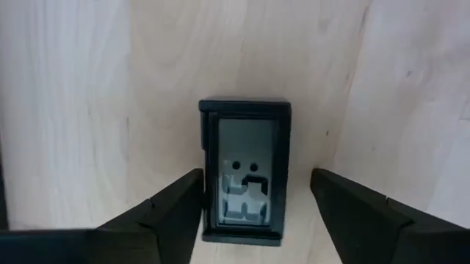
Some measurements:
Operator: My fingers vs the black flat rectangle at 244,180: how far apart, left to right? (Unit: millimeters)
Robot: left 7
